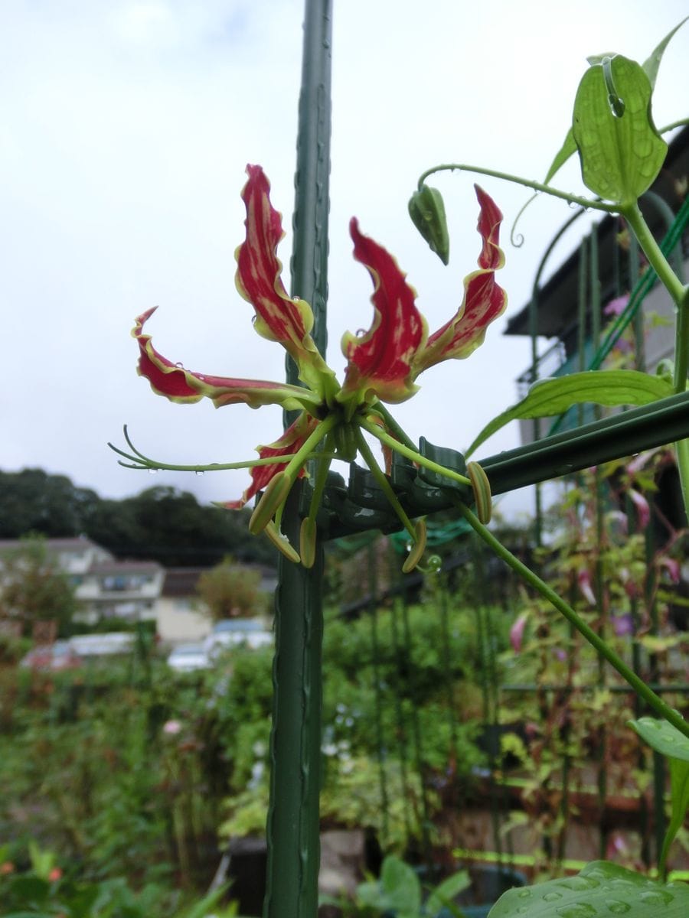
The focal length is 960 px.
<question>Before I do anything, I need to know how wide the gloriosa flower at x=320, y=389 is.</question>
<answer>3.8 inches</answer>
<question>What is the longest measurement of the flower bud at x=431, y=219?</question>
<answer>0.9 inches</answer>
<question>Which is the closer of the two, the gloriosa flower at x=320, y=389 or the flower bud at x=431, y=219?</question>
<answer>The gloriosa flower</answer>
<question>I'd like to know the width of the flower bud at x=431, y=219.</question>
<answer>0.4 inches</answer>
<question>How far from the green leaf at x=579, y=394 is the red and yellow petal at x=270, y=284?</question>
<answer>3.2 inches</answer>
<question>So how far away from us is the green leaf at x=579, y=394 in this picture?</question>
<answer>9.5 inches</answer>
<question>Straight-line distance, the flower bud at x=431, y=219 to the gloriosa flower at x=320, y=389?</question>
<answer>2.8 inches</answer>
